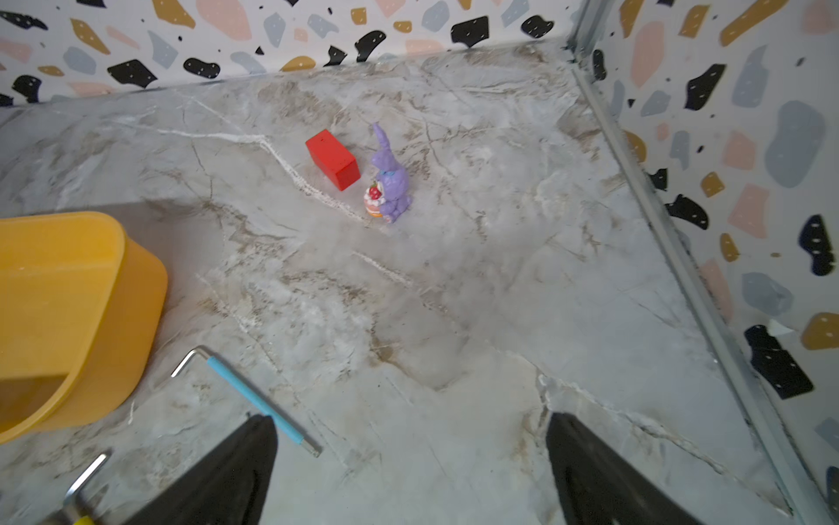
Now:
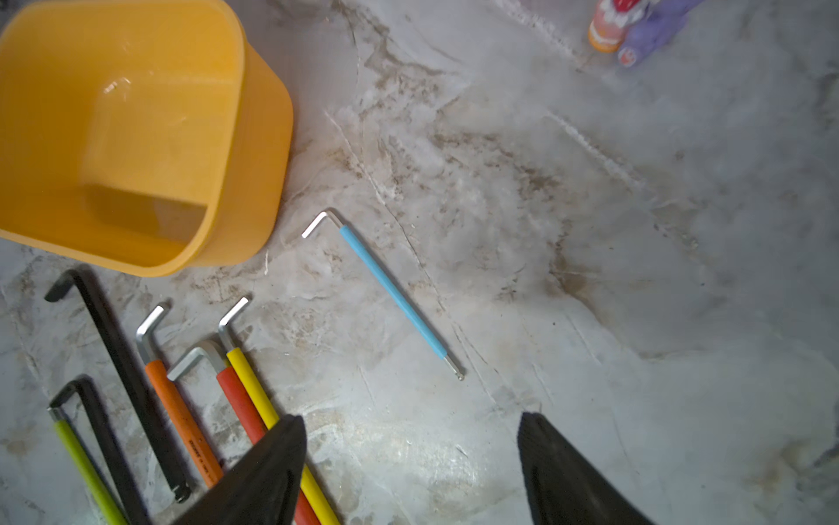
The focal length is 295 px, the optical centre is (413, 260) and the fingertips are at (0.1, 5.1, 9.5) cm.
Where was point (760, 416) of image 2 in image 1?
[505, 405]
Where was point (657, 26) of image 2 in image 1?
[391, 205]
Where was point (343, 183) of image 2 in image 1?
[212, 324]
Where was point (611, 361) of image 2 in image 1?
[418, 400]
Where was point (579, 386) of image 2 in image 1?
[402, 427]
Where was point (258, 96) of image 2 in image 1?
[135, 272]
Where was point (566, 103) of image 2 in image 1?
[363, 245]
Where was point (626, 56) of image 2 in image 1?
[386, 218]
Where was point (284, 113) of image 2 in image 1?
[160, 280]
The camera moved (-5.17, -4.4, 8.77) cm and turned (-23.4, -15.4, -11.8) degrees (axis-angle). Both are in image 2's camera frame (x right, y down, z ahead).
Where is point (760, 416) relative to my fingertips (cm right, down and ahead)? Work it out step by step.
In image 1: (505, 405)
Lens distortion: small
With the camera's turn undone = (505, 405) rotated by (23.4, 15.4, 11.8) degrees = (564, 305)
Disparity in x = 564 − 760 = -196 px
Pixels from centre = 564 − 413 = 151 px
Depth = (focal length × move right − pixels from centre × move ahead) / disparity = (295 × (-5.17) − 151 × 8.77) / (-196) = (-1525.15 − 1324.27) / (-196) = -2849.42 / (-196) = 14.5 cm
Right of the camera ≈ 17.1 cm
Down from the camera ≈ 7.2 cm
From the fingertips = (right, down, depth) − fingertips = (17.1, 7.2, 14.5) − (0.1, 5.1, 9.5) = (17.0, 2.1, 5.0) cm
Would the fingertips close on that exact spot? no
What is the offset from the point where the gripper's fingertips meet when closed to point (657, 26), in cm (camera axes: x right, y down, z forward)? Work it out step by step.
In image 1: (391, 205)
Lens distortion: small
With the camera's turn undone = (391, 205) rotated by (23.4, 15.4, 11.8) degrees = (504, 63)
Disparity in x = 504 − 657 = -153 px
Pixels from centre = 504 − 413 = 91 px
Depth = (focal length × move right − pixels from centre × move ahead) / disparity = (295 × (-5.17) − 91 × 8.77) / (-153) = (-1525.15 − 798.07) / (-153) = -2323.22 / (-153) = 15.2 cm
Right of the camera ≈ 12.7 cm
Down from the camera ≈ -11.2 cm
From the fingertips = (right, down, depth) − fingertips = (12.7, -11.2, 15.2) − (0.1, 5.1, 9.5) = (12.6, -16.3, 5.7) cm
Would the fingertips close on that exact spot? no
